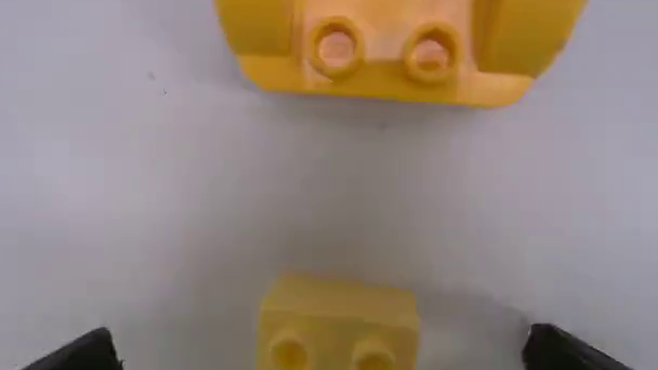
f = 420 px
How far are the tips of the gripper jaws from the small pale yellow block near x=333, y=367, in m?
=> Distance is 0.014 meters.
